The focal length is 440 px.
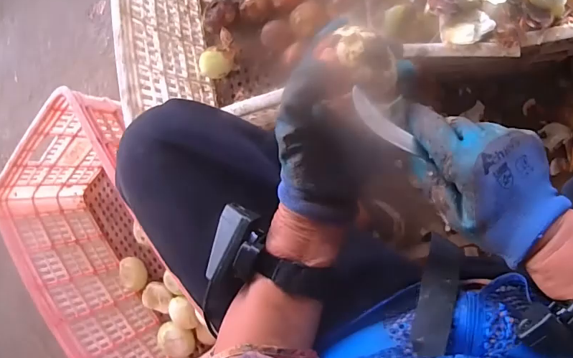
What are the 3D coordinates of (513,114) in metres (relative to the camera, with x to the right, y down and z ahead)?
(0.380, -0.102, 0.668)

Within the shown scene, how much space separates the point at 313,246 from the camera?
0.369 m

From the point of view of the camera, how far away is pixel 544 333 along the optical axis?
26.5 centimetres

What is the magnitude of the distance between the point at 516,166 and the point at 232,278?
0.819 ft

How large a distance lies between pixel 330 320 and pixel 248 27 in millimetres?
564

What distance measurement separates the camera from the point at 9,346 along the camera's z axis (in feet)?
3.512

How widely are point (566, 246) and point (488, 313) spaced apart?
85 millimetres

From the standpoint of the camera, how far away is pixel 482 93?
2.312ft

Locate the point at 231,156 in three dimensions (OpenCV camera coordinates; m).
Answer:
(-0.051, -0.020, 0.408)

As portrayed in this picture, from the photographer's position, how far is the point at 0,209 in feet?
2.460

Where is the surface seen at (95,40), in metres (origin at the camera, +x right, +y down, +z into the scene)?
(-0.474, -0.309, 0.959)

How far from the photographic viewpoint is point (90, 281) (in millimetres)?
858

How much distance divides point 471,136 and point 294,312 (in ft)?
0.675

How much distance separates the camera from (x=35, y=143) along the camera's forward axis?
71.8 cm

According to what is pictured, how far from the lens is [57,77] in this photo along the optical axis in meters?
1.015

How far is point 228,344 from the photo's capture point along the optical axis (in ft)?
1.242
